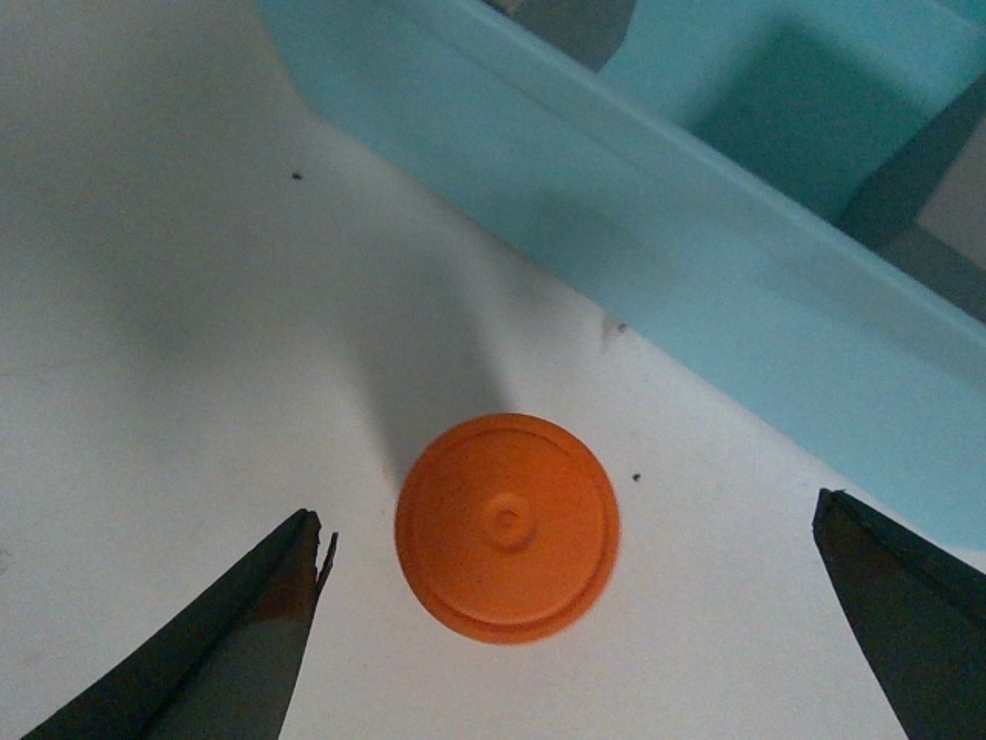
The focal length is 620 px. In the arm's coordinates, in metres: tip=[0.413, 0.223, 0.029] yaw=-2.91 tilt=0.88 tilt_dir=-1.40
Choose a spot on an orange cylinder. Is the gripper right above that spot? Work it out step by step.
Orange cylinder: at (507, 526)
Spot straight below the gripper: (523, 532)
Gap right in the image ≈ -0.003 m
Gap up in the image ≈ 0.001 m
Image right, in the arm's axes = (cos(yaw), sin(yaw)) = (cos(-2.91), sin(-2.91)) = (-0.973, -0.230)
Image up, in the arm's axes = (-sin(yaw), cos(yaw)) = (0.230, -0.973)
Move = gap right × image right + gap up × image up = -0.003 × (-0.973, -0.230) + 0.001 × (0.230, -0.973) = (0.003, 0.000) m
Goal = tip + move = (0.413, 0.223) + (0.003, 0.000) = (0.416, 0.223) m
Distance to move = √(0.003² + 0.000²) = 0.003 m
Lined up (within 0.02 m)? 0.003 < 0.02, so yes
